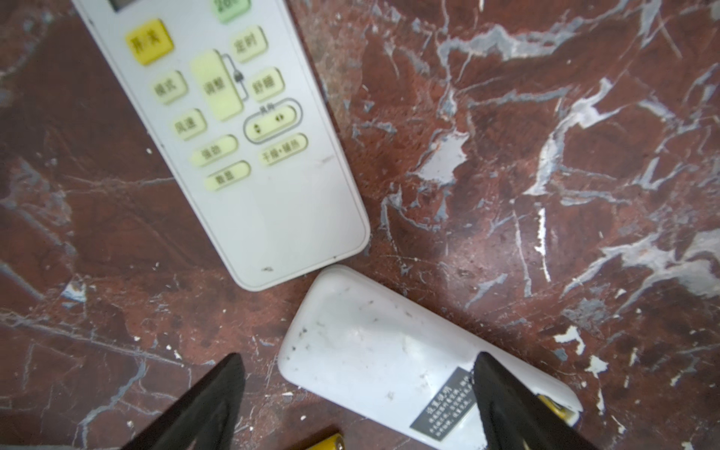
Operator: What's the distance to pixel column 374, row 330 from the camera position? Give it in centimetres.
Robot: 10 cm
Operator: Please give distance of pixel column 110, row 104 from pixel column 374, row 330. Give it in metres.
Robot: 0.13 m
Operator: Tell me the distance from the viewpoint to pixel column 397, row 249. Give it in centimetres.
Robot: 11 cm
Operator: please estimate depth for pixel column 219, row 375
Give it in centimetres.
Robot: 8 cm
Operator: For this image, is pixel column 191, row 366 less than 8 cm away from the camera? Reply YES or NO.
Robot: NO
